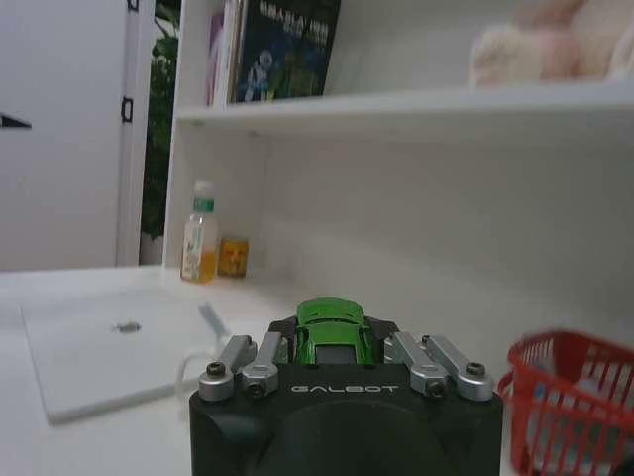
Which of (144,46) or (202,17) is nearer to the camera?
(202,17)

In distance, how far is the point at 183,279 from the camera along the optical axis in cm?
79.6

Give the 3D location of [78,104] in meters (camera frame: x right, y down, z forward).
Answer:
(-1.126, -0.658, 1.857)

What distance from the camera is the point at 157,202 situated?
2.565 metres

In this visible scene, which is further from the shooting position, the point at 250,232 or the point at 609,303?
the point at 250,232

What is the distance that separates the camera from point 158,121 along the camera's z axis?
2463 mm

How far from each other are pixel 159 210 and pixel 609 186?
2519 millimetres

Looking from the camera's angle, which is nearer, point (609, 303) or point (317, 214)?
point (609, 303)

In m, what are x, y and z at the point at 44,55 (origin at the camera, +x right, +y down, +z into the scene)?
(-1.205, -0.837, 1.732)

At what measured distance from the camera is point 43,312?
0.544 m

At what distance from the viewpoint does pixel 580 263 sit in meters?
0.464

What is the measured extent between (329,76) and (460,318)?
1.771 feet

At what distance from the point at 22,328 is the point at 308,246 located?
523mm

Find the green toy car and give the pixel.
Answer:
(333,327)

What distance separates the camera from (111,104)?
194.2cm

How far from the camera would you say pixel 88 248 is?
204.4 centimetres

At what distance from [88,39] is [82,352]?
190.5cm

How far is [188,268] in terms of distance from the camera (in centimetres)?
78.8
